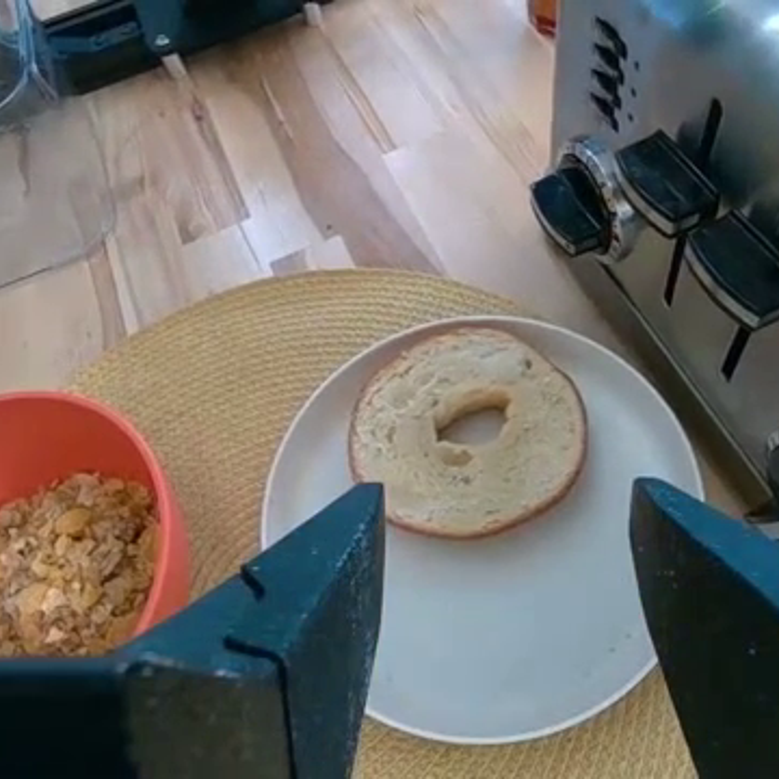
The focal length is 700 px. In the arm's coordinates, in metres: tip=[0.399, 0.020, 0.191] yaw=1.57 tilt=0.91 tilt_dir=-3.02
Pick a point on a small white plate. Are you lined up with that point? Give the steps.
Small white plate: pixel (513, 645)
Going straight down, the gripper lands at: (548, 690)
Gap right in the picture ≈ -0.013 m
Gap up in the picture ≈ 0.018 m
Picture right, in the arm's axes = (cos(yaw), sin(yaw)) = (cos(1.57), sin(1.57)) = (0.001, 1.000)
Picture up, in the arm's axes = (-sin(yaw), cos(yaw)) = (-1.000, 0.001)
Move = gap right · picture right + gap up · picture up = -0.013 · (0.001, 1.000) + 0.018 · (-1.000, 0.001) = (-0.018, -0.013) m
Target = tip + move = (0.399, 0.020) + (-0.018, -0.013) = (0.381, 0.007) m
Length of the move = √((-0.018)² + (-0.013)²) = 0.022 m
Lined up (within 0.02 m)? 0.022 ≥ 0.02, so no
